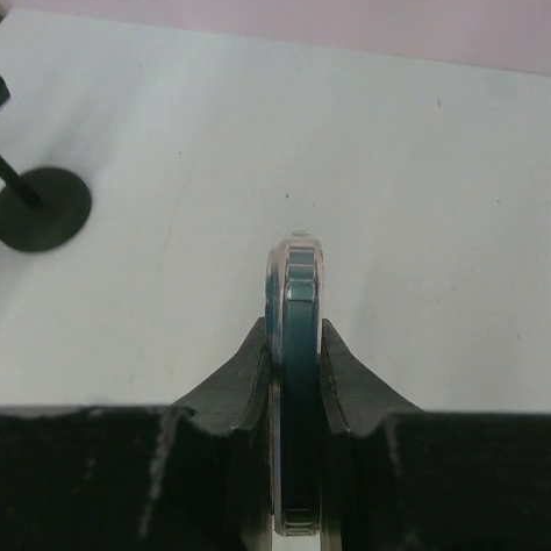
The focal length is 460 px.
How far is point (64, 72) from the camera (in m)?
0.65
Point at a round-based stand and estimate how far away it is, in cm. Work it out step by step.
Location: (29, 230)
Endpoints: (1, 240), (81, 179)
Size in the image = √((81 - 1)² + (240 - 179)²) = 101 px
True size ≈ 11.2 cm
Distance = focal length · true size / size in the image = 460 · 11.2 / 101 = 51.0 cm
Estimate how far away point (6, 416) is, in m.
0.03
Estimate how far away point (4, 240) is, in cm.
51.8
